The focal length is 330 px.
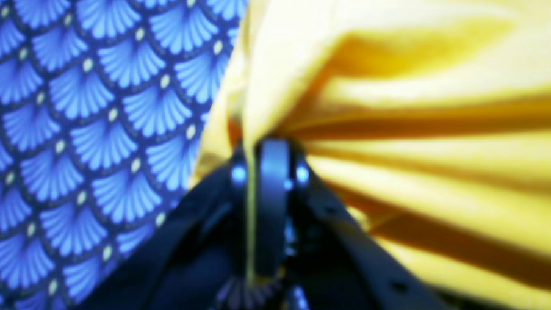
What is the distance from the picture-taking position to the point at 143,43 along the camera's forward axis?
0.503 feet

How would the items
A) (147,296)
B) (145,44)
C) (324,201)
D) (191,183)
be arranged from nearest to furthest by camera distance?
(147,296) < (324,201) < (191,183) < (145,44)

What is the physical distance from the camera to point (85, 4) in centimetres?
15.9

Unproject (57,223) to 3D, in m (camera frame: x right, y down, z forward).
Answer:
(-0.096, 0.030, 0.140)

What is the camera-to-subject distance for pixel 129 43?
15.4 centimetres

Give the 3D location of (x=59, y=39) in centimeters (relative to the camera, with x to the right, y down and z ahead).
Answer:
(-10.3, -5.5, 15.7)

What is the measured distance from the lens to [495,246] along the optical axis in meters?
0.109

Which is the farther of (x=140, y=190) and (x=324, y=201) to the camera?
(x=140, y=190)

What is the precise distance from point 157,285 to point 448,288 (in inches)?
3.78

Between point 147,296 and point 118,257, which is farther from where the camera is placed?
point 118,257

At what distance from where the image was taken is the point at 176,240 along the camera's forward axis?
0.071 metres

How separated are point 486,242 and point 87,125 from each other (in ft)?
0.540

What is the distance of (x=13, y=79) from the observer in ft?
0.514

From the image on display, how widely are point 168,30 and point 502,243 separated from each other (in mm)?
155

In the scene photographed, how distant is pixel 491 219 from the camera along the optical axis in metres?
0.106

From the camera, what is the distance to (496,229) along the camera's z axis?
10.5 cm

